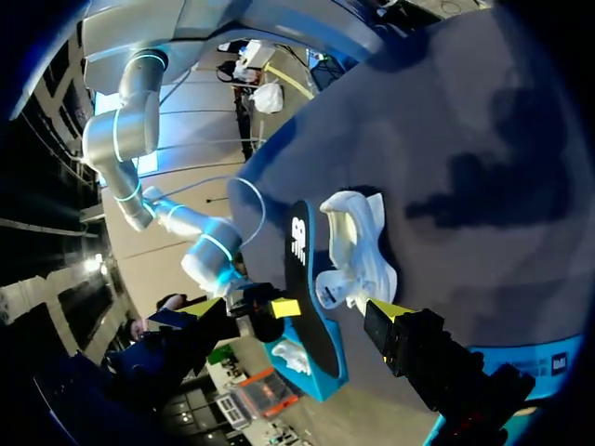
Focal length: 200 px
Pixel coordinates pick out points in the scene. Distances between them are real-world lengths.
dist the point at x=237, y=363 to the point at x=188, y=88: 752.3 centimeters
camera-to-point at x=324, y=135 distance: 44.6 centimeters
the point at x=140, y=277 distance from viewpoint: 166.8 centimeters
the point at x=363, y=126 distance from lens: 35.8 centimeters
estimated depth of the point at x=237, y=363: 542.4 centimeters
the point at x=380, y=168 z distance from camera: 35.5 centimeters
